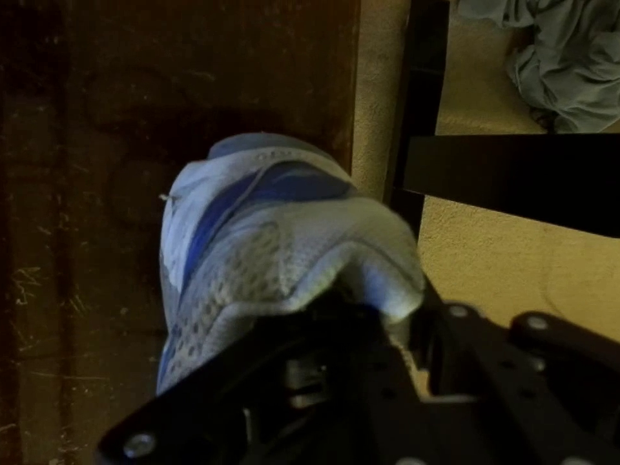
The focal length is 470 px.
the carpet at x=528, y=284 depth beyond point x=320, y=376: 1084 millimeters
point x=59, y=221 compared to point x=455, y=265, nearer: point x=59, y=221
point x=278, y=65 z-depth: 199 millimeters
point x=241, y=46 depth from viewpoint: 194 millimeters
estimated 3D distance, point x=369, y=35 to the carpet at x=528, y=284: 724 millimeters
